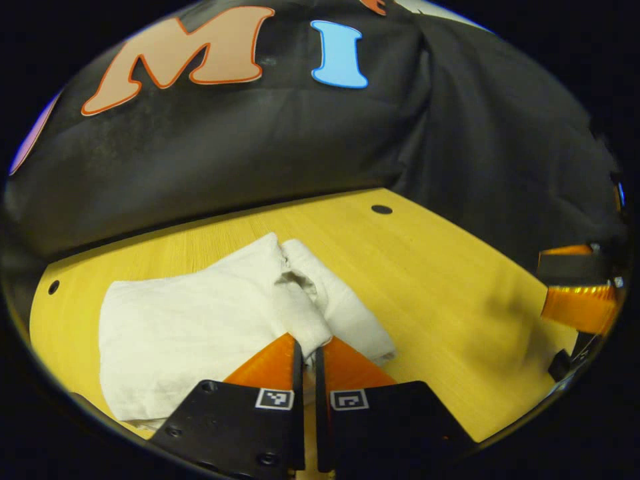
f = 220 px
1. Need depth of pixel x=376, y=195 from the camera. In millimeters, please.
664 millimeters.
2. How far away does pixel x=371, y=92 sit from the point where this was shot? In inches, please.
16.3 inches.
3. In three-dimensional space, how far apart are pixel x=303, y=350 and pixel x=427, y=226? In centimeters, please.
50.7 centimeters.
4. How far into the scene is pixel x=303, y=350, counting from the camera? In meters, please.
0.113 meters.
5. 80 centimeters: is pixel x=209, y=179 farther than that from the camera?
No.
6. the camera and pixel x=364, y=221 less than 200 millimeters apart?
No.
